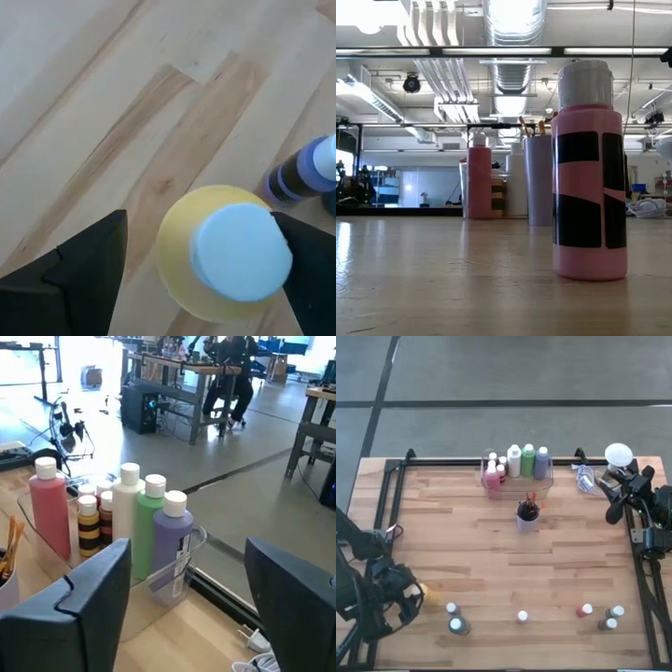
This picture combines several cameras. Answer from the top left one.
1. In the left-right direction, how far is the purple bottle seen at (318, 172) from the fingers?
The left/right gap between the gripper fingers and the purple bottle seen at (318, 172) measures 3.1 inches right.
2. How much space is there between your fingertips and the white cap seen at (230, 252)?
The white cap seen at (230, 252) is located 1.0 inches from the end effector's fingertips.
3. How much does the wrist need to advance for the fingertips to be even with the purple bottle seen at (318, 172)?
The axial distance from the jaws to the purple bottle seen at (318, 172) is 2.8 inches.
